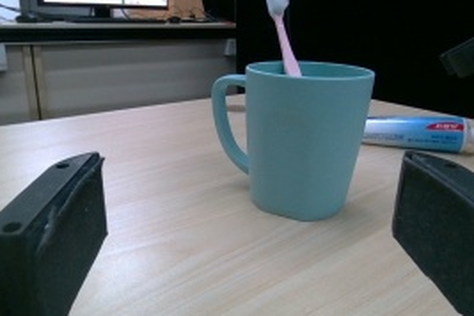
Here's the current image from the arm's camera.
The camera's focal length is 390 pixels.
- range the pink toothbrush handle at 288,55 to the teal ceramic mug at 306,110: 7.7 cm.
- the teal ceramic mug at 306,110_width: 10.7 cm.
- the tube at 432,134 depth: 40.0 cm.
